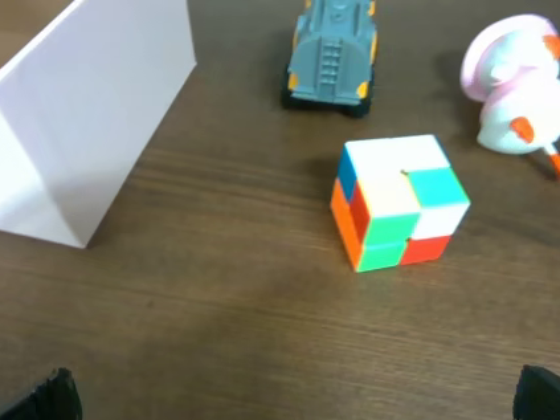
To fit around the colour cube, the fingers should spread 7.0 cm.
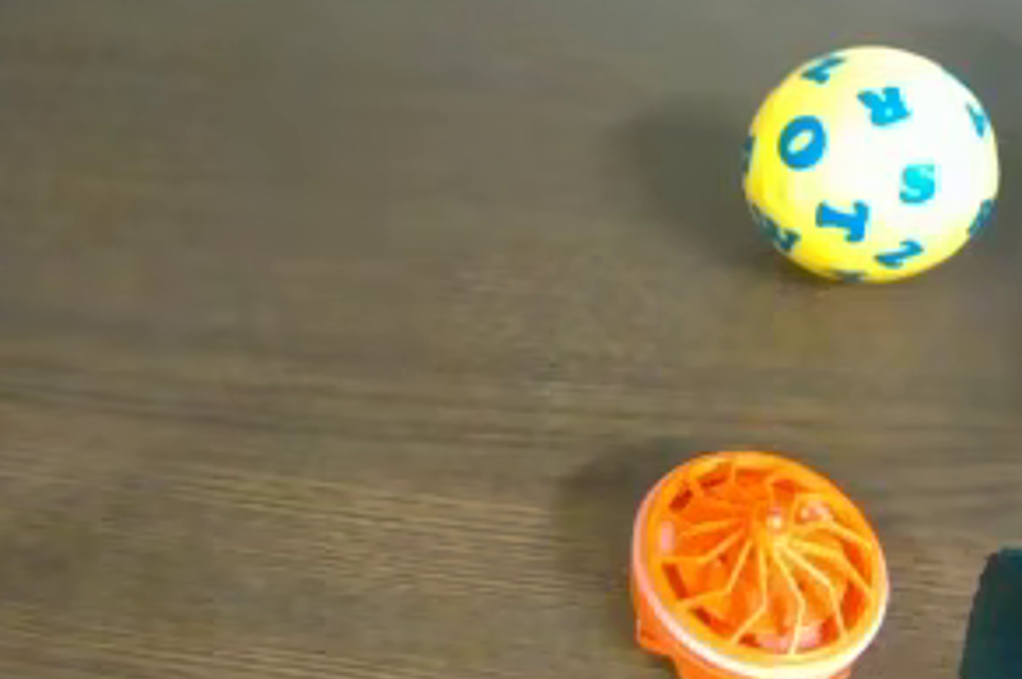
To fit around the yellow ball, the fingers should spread 6.2 cm.
